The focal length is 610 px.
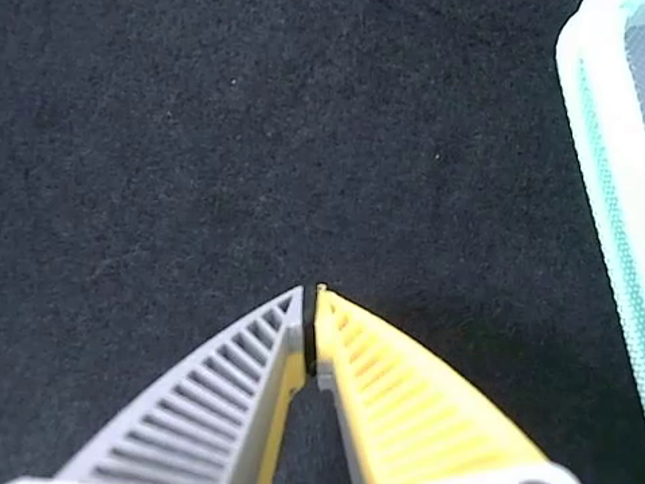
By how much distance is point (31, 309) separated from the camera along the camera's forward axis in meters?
0.155

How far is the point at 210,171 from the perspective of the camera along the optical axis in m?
0.161

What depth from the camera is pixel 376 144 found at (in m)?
0.160

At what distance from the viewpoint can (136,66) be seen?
16.9 centimetres

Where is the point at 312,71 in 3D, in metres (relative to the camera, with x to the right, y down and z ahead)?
(-0.003, -0.047, 0.166)

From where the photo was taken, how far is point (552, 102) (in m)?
0.160

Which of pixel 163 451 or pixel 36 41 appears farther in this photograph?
pixel 36 41

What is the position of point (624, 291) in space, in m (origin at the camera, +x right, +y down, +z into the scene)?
(0.070, 0.011, 0.141)

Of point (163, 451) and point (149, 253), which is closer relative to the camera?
point (163, 451)

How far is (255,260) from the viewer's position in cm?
15.5

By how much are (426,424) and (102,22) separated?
0.471 ft

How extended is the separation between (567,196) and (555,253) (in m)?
0.015

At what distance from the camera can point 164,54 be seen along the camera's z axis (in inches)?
6.67

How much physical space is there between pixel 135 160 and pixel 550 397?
0.392 ft

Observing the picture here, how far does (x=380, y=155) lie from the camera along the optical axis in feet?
0.523

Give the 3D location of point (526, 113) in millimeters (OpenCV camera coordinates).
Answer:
(54, -34, 160)

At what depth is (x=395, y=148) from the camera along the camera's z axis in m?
0.160

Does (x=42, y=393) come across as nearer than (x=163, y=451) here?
No

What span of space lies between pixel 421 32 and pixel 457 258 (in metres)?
0.065

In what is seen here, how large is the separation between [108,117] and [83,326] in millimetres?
55

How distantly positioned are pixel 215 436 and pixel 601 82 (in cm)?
11.3
